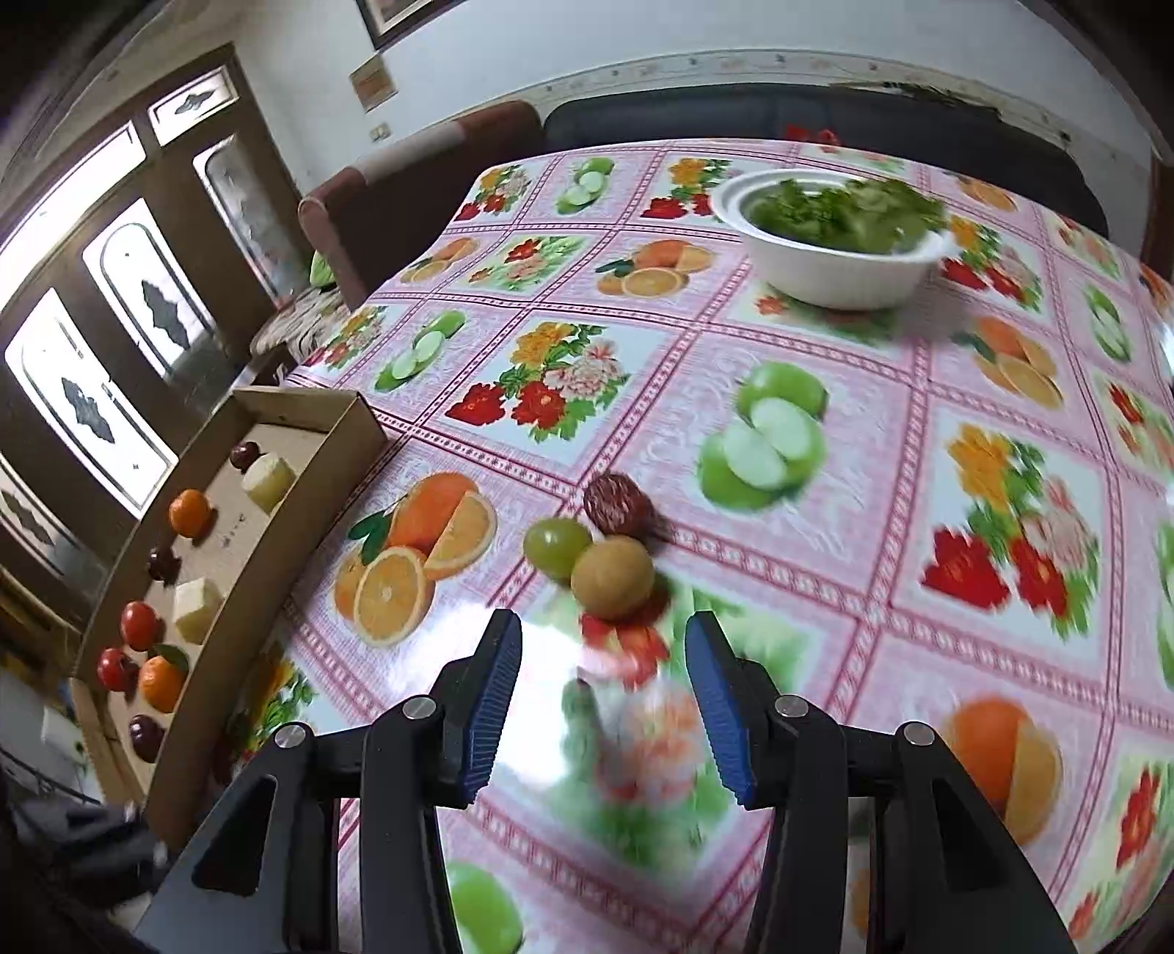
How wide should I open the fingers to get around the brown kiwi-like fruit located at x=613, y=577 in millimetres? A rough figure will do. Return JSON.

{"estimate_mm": 28}

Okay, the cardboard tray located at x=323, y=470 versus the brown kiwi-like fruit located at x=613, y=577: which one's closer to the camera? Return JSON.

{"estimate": "brown kiwi-like fruit"}

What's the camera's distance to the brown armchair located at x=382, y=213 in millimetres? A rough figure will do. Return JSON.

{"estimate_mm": 1025}

